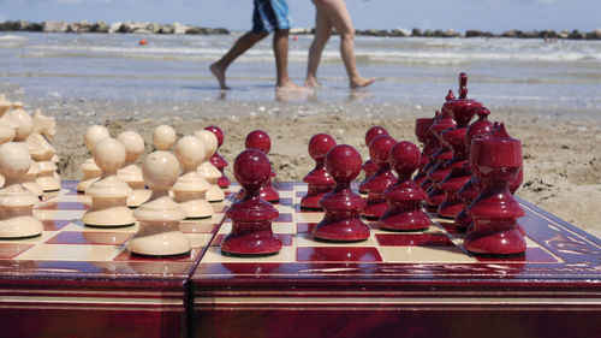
Question: what depth is the red pawn located at [251, 209] at
A: 22.4 cm B: 53.6 cm C: 34.6 cm D: 82.8 cm
Answer: B

Question: Check: the cream chess piece located at [160, 211] nearer than 77 cm to camera?
A: Yes B: No
Answer: A

Question: Any idea how far the red pawn located at [251, 209] is from the spot at [4, 158]?
A: 13.8 cm B: 3.9 cm C: 2.1 cm D: 7.4 cm
Answer: A

Question: Taking 40 cm as the threshold, is the red chess piece located at [458, 150] beyond it from the camera?
A: Yes B: No
Answer: A

Question: Between the spot at [283, 285] and the red chess piece located at [458, 150], how far is it?
A: 10.4 cm B: 18.6 cm
Answer: B

Question: Please tell me whether the spot at [283, 285] or the spot at [4, 158] is farther from the camera.
A: the spot at [283, 285] B: the spot at [4, 158]
Answer: B

Question: the depth at the spot at [144, 278]?
A: 31.0 cm B: 48.2 cm
Answer: B

Question: Distance between the spot at [144, 278] and the cream chess piece located at [160, 211] please
A: 5.5 cm B: 9.8 cm C: 17.5 cm D: 3.1 cm
Answer: A

